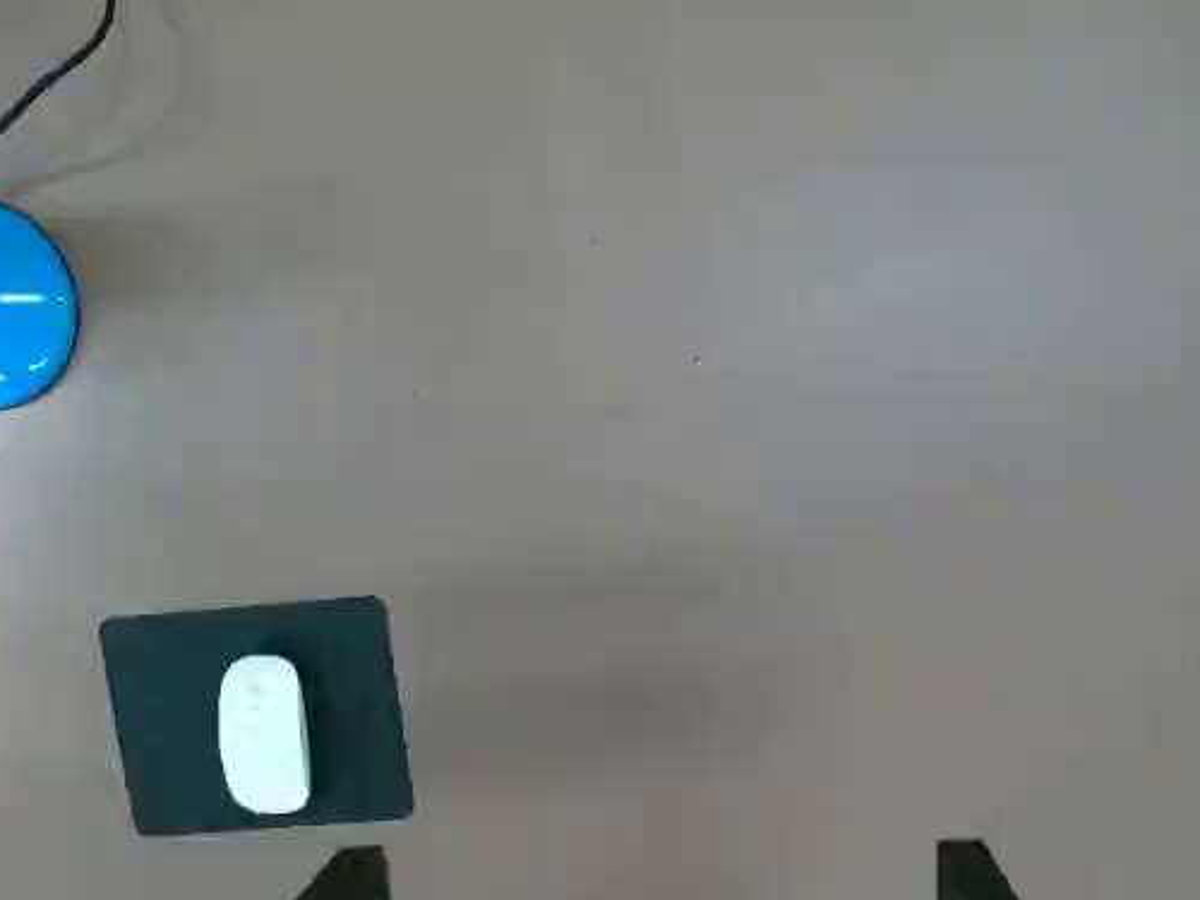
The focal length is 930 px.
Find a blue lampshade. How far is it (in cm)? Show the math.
Pixel: (13, 284)
Edges: (15, 212), (15, 404)
Apparent span = 404 - 212 = 192 px
True span ~ 12.7 cm
Depth = focal length * true span / apparent span = 930 * 12.7 / 192 = 61.5 cm
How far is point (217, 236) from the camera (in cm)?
61.9
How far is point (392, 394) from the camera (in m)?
0.630
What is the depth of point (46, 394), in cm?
63.7
